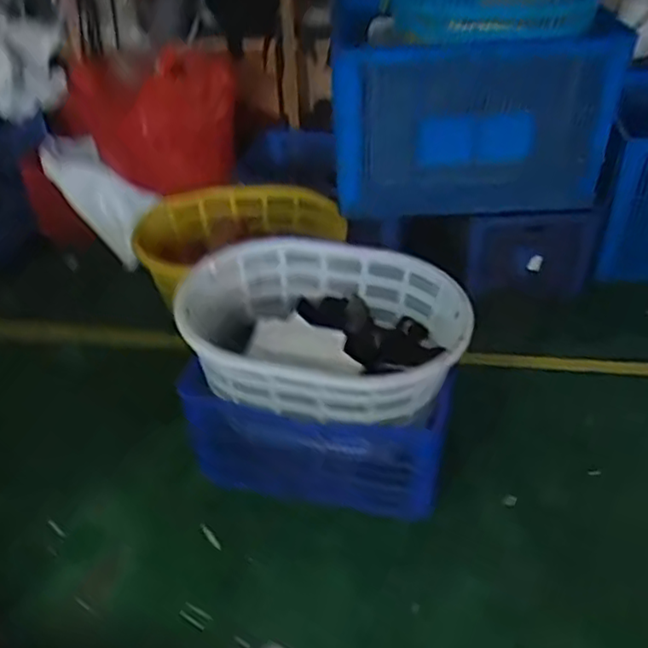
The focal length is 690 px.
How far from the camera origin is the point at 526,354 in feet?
6.55

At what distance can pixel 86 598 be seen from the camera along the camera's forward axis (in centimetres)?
145.9

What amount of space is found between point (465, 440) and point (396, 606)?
1.521ft

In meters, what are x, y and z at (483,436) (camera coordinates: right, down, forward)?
(0.400, 0.281, 1.722)

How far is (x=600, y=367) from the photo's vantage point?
2.02 metres

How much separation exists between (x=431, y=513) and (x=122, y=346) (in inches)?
37.95

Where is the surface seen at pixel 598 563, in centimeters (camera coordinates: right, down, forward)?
(59.7, 52.0, 149.6)

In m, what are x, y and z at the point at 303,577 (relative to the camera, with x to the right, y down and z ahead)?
(-0.042, 0.535, 1.450)

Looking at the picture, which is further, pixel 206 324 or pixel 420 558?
pixel 206 324

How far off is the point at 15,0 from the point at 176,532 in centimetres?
185.3

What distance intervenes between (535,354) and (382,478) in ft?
2.36

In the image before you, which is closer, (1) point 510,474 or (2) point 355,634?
(2) point 355,634

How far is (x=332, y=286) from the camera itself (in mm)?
1711

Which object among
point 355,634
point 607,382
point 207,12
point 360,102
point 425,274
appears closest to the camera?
point 355,634

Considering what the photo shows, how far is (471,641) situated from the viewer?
4.469 feet

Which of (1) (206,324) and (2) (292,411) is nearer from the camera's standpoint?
(2) (292,411)

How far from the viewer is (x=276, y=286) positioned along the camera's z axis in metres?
1.73

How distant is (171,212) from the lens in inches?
84.60

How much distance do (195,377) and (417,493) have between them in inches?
22.44

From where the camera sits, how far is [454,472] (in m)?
1.67

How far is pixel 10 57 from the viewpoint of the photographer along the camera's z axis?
2.31m

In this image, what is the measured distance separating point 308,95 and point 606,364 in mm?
1466

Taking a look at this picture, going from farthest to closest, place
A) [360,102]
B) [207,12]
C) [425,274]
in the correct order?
[207,12] → [360,102] → [425,274]
